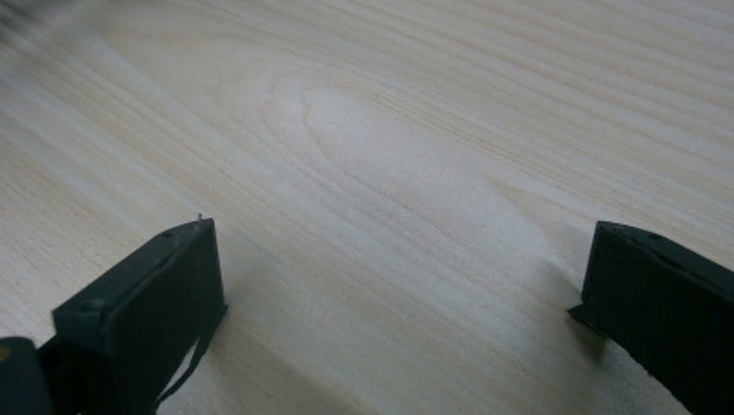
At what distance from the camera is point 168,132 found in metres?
0.13

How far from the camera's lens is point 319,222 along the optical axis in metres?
0.12

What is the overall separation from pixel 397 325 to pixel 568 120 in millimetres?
88

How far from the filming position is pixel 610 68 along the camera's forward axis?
0.13 m

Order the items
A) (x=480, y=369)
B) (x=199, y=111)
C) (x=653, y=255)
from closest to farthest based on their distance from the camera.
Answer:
(x=653, y=255) → (x=480, y=369) → (x=199, y=111)

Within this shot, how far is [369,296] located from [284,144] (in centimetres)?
5.8

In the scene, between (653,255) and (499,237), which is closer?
(653,255)

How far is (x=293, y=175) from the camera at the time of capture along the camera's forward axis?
0.12 meters

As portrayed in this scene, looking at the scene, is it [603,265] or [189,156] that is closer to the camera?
[603,265]

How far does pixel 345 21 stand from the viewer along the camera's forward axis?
0.481ft

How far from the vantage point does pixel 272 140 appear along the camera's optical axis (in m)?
0.13

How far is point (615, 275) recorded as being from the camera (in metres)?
0.07

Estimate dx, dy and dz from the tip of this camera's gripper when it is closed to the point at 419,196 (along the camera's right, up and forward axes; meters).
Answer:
(0.008, 0.010, 0.004)

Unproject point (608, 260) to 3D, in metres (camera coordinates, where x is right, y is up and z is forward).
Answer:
(0.048, -0.011, 0.074)

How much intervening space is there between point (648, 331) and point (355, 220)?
0.243 ft

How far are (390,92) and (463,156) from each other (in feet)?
0.12

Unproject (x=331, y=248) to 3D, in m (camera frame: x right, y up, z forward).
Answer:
(-0.010, -0.012, 0.111)

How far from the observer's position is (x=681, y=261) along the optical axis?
62mm

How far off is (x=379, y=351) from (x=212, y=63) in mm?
120

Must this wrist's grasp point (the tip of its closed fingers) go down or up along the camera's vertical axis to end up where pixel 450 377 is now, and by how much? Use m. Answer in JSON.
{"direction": "down", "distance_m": 0.036}

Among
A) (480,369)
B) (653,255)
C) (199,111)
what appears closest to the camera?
(653,255)

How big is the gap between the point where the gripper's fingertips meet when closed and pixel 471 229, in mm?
22

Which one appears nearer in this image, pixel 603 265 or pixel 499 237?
pixel 603 265

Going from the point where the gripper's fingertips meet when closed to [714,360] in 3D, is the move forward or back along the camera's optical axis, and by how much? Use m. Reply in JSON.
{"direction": "back", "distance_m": 0.053}

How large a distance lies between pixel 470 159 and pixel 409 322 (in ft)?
0.18

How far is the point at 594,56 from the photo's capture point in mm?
136

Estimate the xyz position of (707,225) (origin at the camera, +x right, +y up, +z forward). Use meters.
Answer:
(0.099, -0.005, 0.108)
